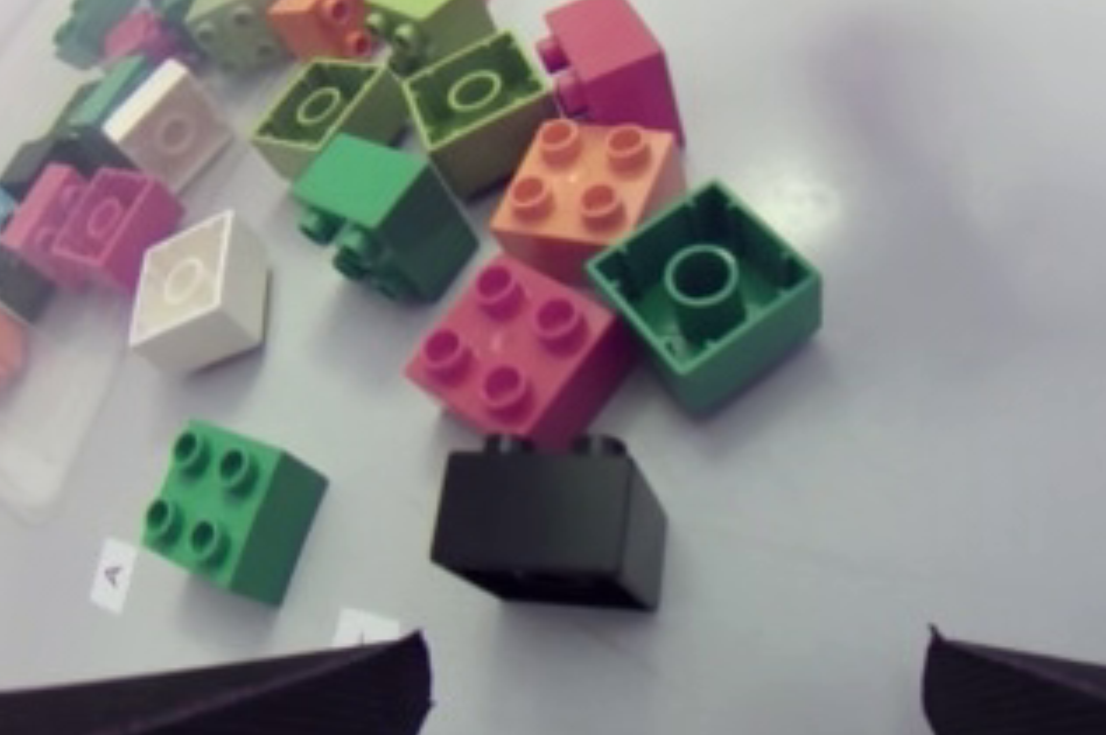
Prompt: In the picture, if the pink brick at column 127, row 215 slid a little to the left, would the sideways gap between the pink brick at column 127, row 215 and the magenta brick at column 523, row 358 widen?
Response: Yes.

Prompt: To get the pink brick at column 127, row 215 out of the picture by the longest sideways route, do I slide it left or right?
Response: Right.

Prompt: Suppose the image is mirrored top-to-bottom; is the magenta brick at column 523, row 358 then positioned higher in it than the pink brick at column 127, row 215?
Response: Yes.

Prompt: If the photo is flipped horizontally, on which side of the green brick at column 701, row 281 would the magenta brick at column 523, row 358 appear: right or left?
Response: Right.

